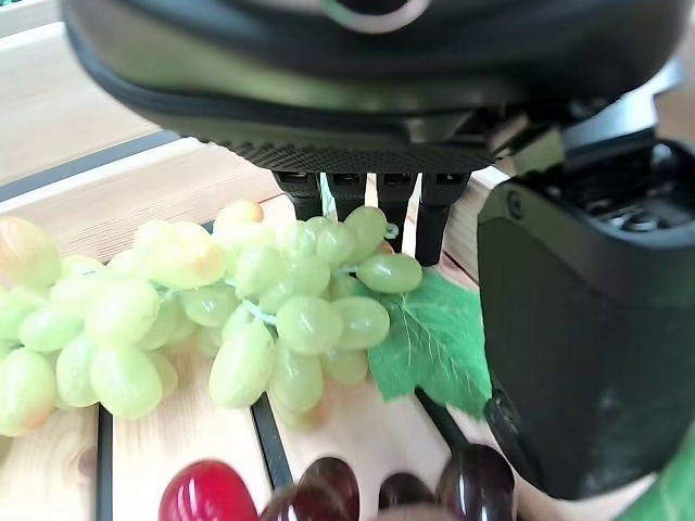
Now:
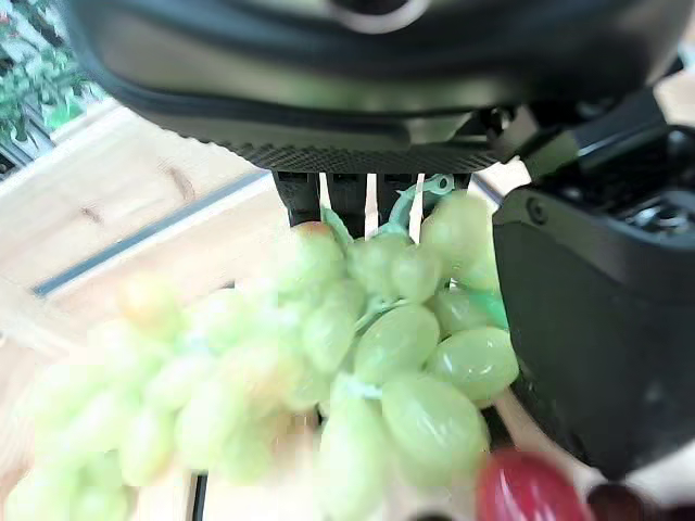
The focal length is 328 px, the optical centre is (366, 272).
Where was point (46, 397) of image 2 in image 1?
out of view
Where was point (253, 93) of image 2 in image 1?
on the gripper
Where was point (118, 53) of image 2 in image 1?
on the gripper
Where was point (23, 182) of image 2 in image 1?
out of view
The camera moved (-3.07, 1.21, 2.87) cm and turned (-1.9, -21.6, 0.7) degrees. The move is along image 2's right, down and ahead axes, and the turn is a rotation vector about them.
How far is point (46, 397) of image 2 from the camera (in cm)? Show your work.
In image 1: out of view, so can't triangulate
Depth by eye ≈ 13.4 cm
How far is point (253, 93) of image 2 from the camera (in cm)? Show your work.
In image 1: it moves with the camera, so can't triangulate
Depth by eye ≈ 5.0 cm
